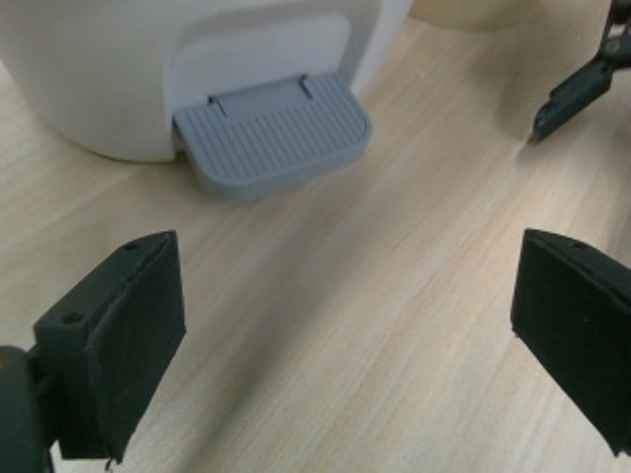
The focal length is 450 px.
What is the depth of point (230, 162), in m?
0.150
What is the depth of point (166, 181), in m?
0.179
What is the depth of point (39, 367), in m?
0.063
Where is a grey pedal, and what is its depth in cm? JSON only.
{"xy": [277, 132], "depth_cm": 15.9}
